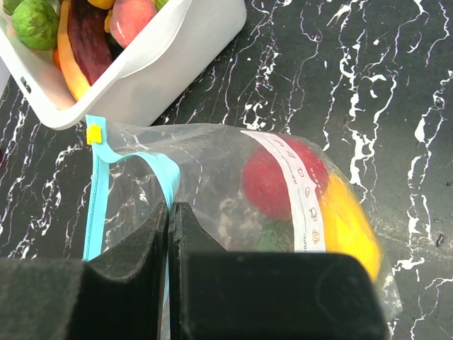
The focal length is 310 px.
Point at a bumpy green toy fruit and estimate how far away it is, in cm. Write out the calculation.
Pixel: (35, 19)
Edge pixels: (13, 25), (58, 25)
Span in pixels = 58 - 13 = 45 px
Physical span ≈ 6.4 cm
Distance from the camera = focal length × physical span / span in pixels = 310 × 6.4 / 45 = 44.1 cm
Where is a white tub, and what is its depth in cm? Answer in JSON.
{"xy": [194, 27], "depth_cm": 36.6}
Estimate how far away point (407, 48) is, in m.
0.35
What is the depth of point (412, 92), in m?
0.34
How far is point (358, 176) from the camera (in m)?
0.34
